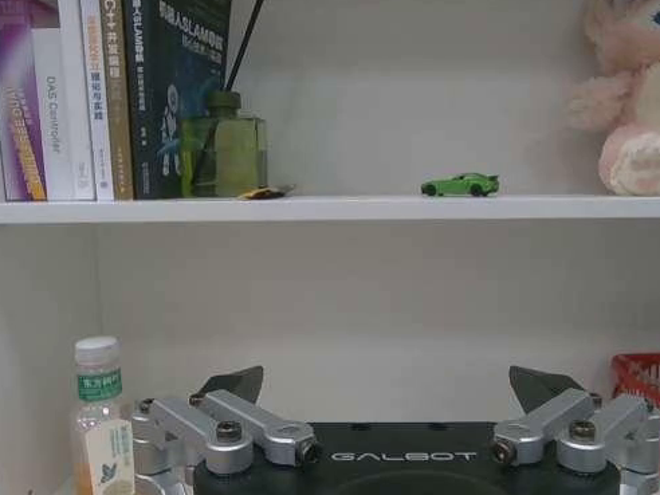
the surface at (140, 138) depth from viewpoint - 53.5 cm
camera range to the surface at (128, 107) - 53.4 cm
range to the surface at (58, 52) - 53.4 cm
lens-to-surface at (310, 66) distance - 69.9 cm
the surface at (411, 168) farther than the surface at (101, 154) by - 17.1 cm
the surface at (188, 317) camera depth - 75.1 cm
d(the surface at (101, 154), the surface at (411, 168)) - 37.9 cm
